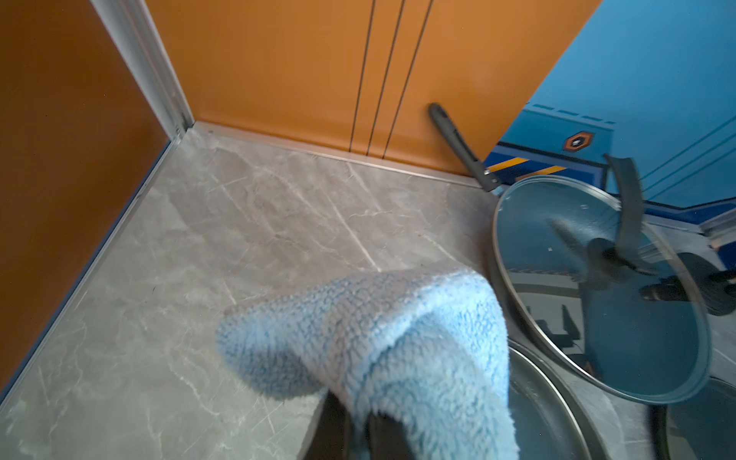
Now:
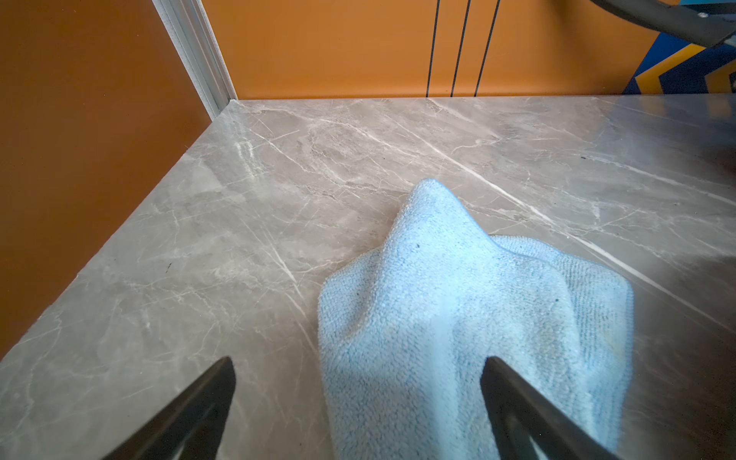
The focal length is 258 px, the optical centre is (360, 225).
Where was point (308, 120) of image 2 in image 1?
[253, 167]
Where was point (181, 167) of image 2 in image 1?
[151, 201]
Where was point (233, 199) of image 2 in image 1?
[195, 239]
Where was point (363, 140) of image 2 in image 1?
[292, 197]
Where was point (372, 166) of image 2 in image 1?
[294, 223]
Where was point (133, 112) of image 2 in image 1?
[106, 153]
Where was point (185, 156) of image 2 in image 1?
[153, 190]
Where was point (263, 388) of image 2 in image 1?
[217, 364]
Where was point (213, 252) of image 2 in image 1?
[183, 281]
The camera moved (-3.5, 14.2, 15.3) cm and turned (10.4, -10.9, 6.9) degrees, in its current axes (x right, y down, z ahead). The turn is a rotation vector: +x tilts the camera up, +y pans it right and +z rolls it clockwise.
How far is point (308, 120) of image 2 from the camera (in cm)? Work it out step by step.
Same point in image 1: (253, 167)
Lens distortion: small
Without the rotation = (253, 167) rotated by (-10.4, 10.9, -6.9) degrees = (305, 226)
Shift in y = 226 - 120 = 106 px
Pixels from centre = 226 - 225 = 1 px
Depth = (focal length * move down - pixels from centre * move ahead) / shift = (258 * 14.2 - 1 * 15.3) / 106 = (3663.6 - 15.3) / 106 = 3648.3 / 106 = 34.4 cm
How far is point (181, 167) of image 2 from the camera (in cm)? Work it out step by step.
Same point in image 1: (151, 201)
Lens distortion: small
Without the rotation = (151, 201) rotated by (-10.4, 10.9, -6.9) degrees = (222, 268)
Shift in y = 268 - 167 = 101 px
Pixels from centre = 268 - 225 = 43 px
Depth = (focal length * move down - pixels from centre * move ahead) / shift = (258 * 14.2 - 43 * 15.3) / 101 = (3663.6 - 657.9) / 101 = 3005.7 / 101 = 29.8 cm
